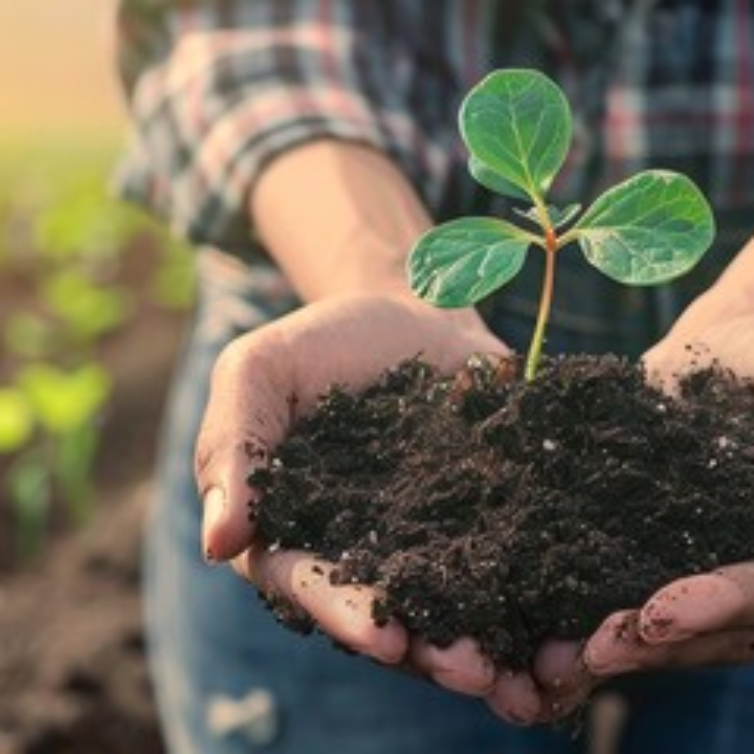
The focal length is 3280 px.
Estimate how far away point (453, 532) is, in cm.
97.2
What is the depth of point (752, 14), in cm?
122.0
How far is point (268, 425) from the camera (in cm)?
98.8
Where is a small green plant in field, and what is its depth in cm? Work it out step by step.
Position in the image: (526, 171)
Opposite edges: (425, 234), (714, 237)
Size in pixels = sqrt((714 - 425)^2 + (237 - 234)^2) = 289 px
Physical size ≈ 8.2 cm
Distance from the camera = focal length * physical size / size in pixels = 3280 * 8.2 / 289 = 93.1 cm
